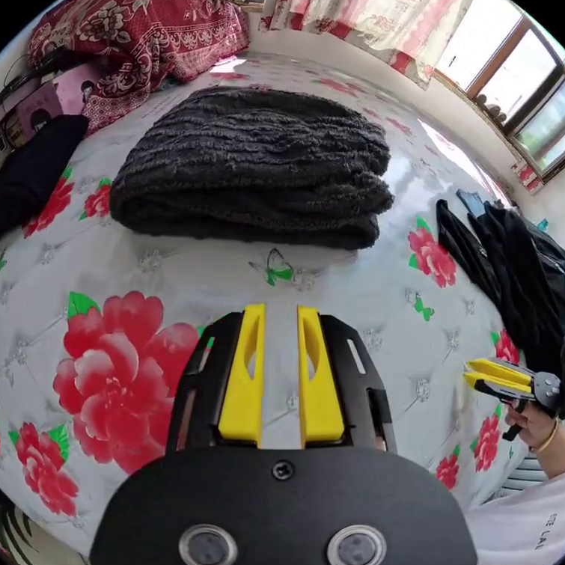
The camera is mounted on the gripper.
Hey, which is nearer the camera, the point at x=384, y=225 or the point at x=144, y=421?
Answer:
the point at x=144, y=421
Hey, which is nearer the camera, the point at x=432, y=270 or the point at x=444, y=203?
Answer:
the point at x=432, y=270
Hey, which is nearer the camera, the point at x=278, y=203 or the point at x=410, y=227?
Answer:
the point at x=278, y=203
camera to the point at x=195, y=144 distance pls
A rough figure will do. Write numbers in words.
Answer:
eighteen centimetres
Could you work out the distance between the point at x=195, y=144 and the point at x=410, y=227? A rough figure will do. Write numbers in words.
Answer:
thirty-eight centimetres
